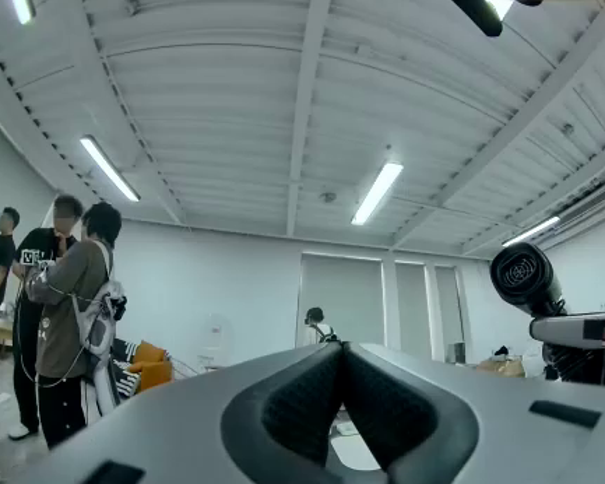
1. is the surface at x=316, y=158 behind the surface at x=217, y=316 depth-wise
No.
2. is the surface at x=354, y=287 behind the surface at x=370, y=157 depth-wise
Yes.
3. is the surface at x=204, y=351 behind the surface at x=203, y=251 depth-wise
No.
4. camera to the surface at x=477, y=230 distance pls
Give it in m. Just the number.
3.39
